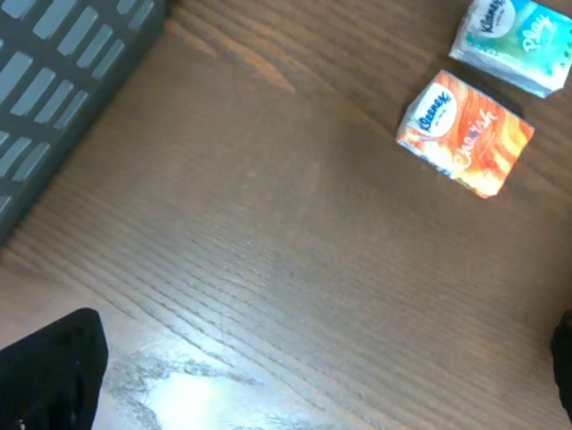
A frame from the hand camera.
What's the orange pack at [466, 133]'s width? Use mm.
~75 mm
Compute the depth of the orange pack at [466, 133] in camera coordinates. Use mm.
~298 mm
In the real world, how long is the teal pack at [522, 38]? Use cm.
~7.7 cm
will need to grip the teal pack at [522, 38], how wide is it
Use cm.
~5.3 cm
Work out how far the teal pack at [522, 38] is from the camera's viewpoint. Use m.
~0.306 m
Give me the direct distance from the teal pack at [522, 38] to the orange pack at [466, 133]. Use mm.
~75 mm
